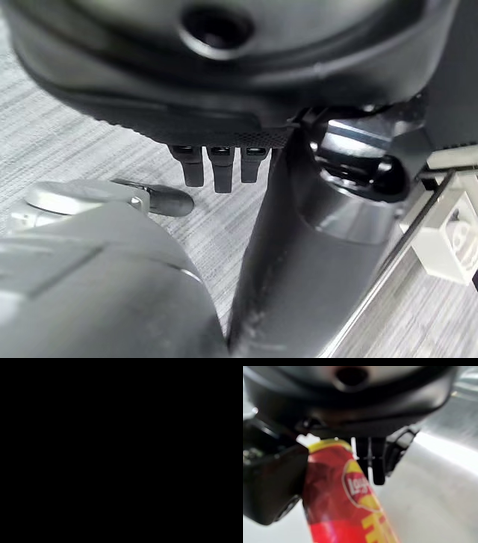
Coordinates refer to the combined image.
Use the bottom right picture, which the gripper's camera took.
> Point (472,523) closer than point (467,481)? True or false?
True.
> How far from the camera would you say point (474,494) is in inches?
7.2 inches.
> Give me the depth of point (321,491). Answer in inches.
2.9 inches.
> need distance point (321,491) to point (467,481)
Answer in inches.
10.3 inches.
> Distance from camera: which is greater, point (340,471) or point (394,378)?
Point (340,471).
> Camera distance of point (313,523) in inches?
2.9 inches.
